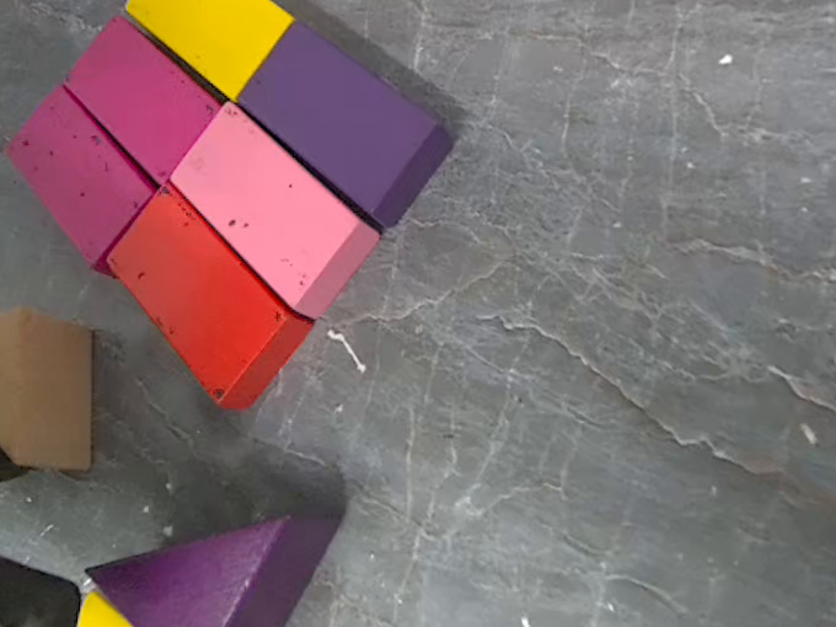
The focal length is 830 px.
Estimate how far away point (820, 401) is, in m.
0.184
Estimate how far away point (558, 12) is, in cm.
23.4
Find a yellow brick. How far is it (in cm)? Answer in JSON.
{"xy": [196, 4], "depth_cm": 26.2}
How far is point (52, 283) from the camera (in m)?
0.268
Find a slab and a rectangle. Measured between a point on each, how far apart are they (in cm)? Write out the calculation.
Slab: at (352, 127), depth ≈ 22.9 cm
Rectangle: at (245, 182), depth ≈ 23.6 cm
Difference in the image plane ≈ 3.4 cm
Depth difference = 23.6 - 22.9 = 0.7 cm
Distance = √(difference in the image plane² + depth difference²) = √(3.4² + 0.7²) = 3.5 cm
